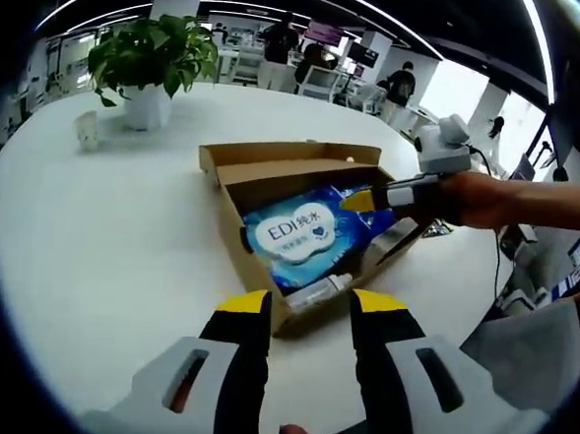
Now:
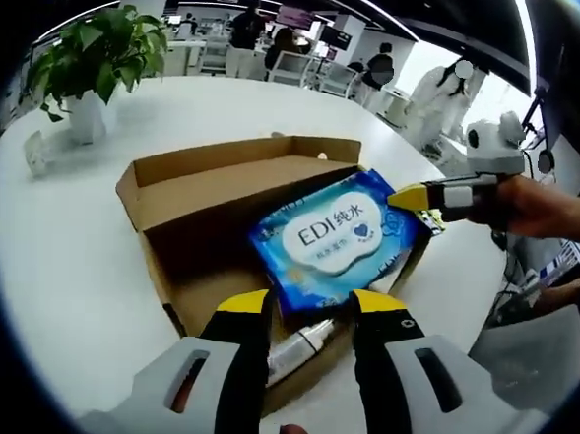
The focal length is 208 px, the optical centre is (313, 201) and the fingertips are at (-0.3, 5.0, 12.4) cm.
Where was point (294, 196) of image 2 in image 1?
[326, 184]
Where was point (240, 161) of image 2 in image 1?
[283, 158]
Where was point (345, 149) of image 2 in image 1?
[368, 154]
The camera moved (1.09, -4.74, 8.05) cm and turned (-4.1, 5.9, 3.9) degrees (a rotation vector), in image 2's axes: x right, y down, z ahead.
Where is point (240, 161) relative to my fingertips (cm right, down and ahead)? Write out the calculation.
Same point in image 1: (283, 158)
Lens distortion: too large to triangulate
Depth by eye ≈ 33.3 cm
Right of the camera ≈ -12.3 cm
Down from the camera ≈ -6.6 cm
Offset = (right, down, depth) − fingertips = (-12.3, -6.6, 33.3) − (-0.3, 5.0, 12.4) = (-12.0, -11.6, 20.9) cm
Between the fingers? no
